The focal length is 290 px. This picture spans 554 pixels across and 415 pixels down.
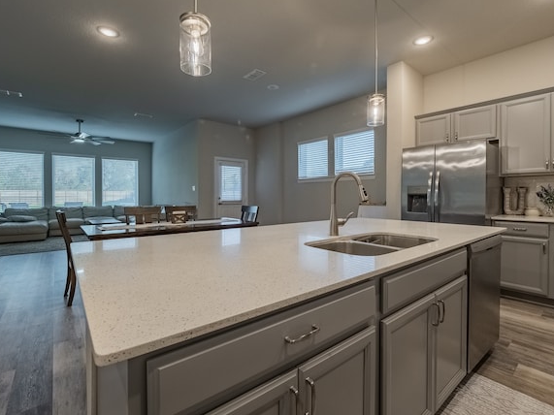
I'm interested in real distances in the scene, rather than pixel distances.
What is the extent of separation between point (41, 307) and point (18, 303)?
1.20 feet

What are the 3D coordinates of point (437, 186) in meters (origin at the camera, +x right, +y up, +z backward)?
(1.91, 0.25, -3.34)

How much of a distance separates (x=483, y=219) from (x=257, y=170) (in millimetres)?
5321

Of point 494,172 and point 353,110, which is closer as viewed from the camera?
point 494,172

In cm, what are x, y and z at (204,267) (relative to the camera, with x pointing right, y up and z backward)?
(-27, -22, -109)

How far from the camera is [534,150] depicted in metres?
2.98

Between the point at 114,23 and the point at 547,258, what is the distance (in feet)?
16.3

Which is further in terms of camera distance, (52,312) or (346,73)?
(346,73)

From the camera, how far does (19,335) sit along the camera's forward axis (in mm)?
2478

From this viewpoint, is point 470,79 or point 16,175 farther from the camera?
point 16,175

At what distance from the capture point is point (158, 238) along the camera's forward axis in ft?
5.86

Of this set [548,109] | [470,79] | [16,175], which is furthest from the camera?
[16,175]

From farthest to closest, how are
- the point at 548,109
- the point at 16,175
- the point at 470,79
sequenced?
the point at 16,175, the point at 470,79, the point at 548,109

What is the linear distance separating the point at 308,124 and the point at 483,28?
11.5ft

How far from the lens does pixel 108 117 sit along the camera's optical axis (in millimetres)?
6561

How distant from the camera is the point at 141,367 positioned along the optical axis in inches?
22.7

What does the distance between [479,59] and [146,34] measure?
4037 millimetres

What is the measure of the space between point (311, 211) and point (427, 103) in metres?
2.93

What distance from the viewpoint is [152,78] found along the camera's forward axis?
4.30m

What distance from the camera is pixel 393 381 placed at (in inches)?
44.3

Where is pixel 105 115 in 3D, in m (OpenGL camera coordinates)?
(-3.76, 2.02, -6.40)

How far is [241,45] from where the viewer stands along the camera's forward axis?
3.32 meters

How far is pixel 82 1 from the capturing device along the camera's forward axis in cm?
263
